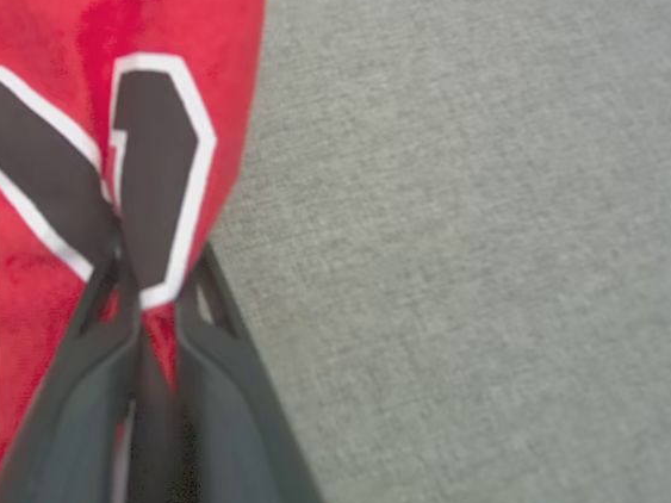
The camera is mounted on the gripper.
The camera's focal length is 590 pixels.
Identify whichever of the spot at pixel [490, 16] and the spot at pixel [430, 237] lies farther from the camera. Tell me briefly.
It's the spot at pixel [490, 16].
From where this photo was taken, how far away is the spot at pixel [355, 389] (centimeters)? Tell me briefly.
About 13.5 cm from the camera.
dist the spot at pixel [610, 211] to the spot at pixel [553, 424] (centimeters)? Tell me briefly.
approx 5.6 cm
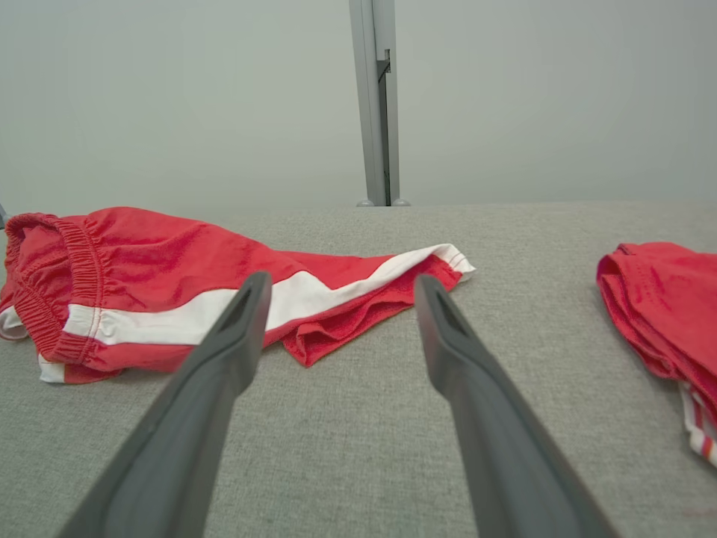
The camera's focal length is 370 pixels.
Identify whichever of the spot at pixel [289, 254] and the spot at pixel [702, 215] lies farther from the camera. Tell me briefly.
It's the spot at pixel [702, 215].
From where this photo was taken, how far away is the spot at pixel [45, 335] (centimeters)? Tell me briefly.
About 21.5 cm from the camera.
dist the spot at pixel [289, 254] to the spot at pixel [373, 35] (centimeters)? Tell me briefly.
approx 46.4 cm
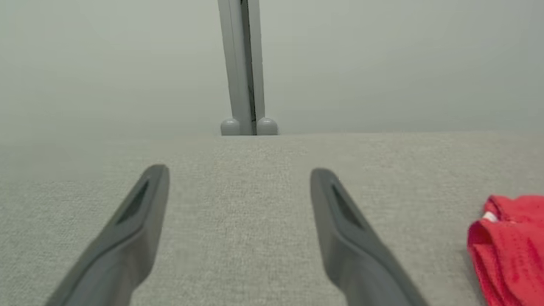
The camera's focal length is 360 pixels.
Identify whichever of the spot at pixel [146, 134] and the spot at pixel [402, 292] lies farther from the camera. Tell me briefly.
It's the spot at pixel [146, 134].
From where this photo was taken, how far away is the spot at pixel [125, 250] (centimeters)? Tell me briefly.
About 7.5 cm from the camera.
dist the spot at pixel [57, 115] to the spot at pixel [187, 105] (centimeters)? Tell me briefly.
approx 28.0 cm
